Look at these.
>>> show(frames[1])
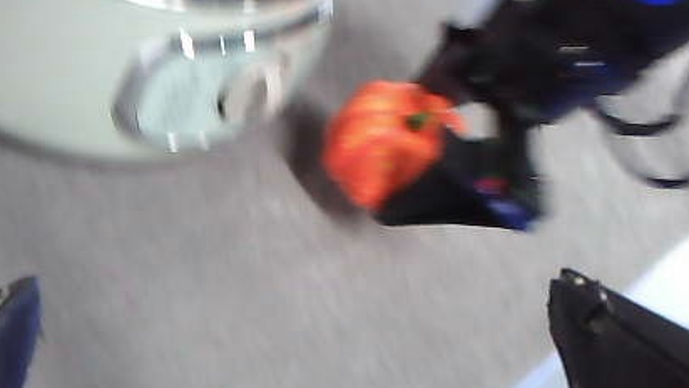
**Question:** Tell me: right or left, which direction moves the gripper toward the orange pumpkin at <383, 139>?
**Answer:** right

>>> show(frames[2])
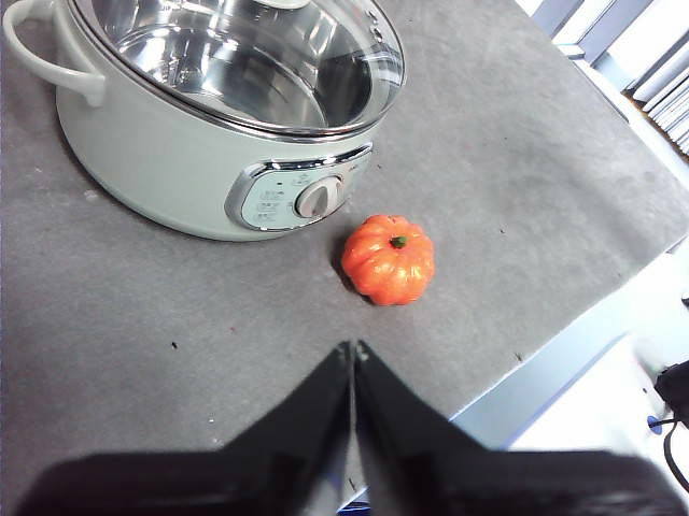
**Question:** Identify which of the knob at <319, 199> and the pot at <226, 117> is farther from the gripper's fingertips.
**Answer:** the knob

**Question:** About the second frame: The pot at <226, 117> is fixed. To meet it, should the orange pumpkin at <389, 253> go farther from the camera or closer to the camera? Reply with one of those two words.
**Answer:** closer

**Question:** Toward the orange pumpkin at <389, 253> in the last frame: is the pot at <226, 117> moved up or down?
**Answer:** down

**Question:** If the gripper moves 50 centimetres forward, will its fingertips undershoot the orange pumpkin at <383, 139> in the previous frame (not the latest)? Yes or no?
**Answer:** no

